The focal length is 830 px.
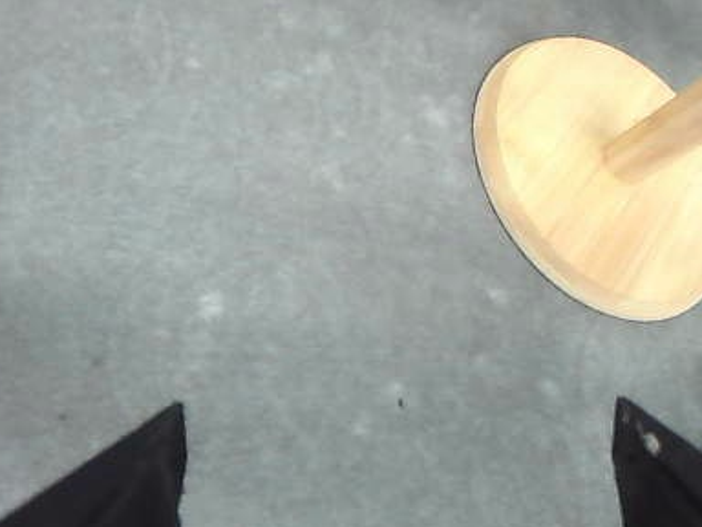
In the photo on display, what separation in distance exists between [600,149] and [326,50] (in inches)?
5.65

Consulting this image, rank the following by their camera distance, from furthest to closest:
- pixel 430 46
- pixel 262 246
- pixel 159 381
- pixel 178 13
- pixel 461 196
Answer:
pixel 430 46 → pixel 461 196 → pixel 178 13 → pixel 262 246 → pixel 159 381

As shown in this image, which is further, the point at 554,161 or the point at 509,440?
the point at 554,161

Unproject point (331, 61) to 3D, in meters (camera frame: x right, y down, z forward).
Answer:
(-0.009, -0.090, 0.367)

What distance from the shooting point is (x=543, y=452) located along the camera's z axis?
33.7 centimetres

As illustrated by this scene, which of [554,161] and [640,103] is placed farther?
[640,103]

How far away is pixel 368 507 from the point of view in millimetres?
298

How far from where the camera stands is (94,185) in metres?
0.30

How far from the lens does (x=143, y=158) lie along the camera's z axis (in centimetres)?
31.2

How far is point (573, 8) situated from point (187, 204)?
263 millimetres

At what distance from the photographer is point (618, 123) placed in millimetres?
414

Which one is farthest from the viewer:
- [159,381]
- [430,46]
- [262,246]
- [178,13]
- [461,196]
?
[430,46]

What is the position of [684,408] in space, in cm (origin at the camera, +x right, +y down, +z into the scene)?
(15.3, 6.7, 37.7)

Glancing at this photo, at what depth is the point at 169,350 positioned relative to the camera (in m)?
0.29

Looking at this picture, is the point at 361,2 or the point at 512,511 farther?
the point at 361,2

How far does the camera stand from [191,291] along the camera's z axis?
301 mm

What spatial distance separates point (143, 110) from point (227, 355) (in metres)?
0.10

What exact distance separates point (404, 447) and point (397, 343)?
0.04 meters

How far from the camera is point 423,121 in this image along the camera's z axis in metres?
0.38

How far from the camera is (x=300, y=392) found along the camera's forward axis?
0.30 metres

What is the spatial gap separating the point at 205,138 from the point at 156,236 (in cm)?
4.8

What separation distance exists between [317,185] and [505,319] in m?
0.10

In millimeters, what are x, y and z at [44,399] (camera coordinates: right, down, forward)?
(-95, 42, 268)
